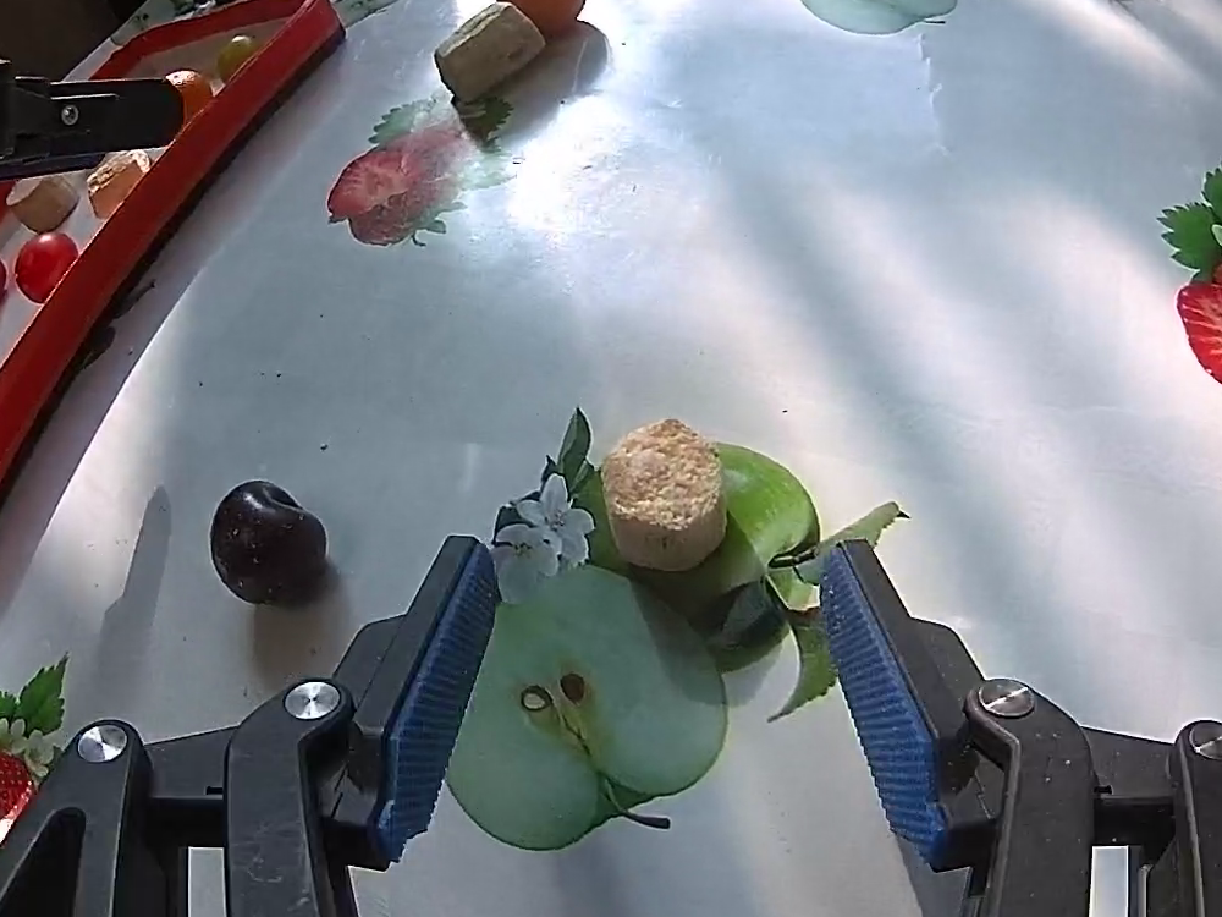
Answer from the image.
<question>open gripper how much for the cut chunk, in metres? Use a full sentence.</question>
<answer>The cut chunk has a width of 0.022 meters.</answer>
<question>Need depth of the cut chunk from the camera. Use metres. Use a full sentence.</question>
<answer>The cut chunk appears at a camera distance of 0.134 meters.</answer>
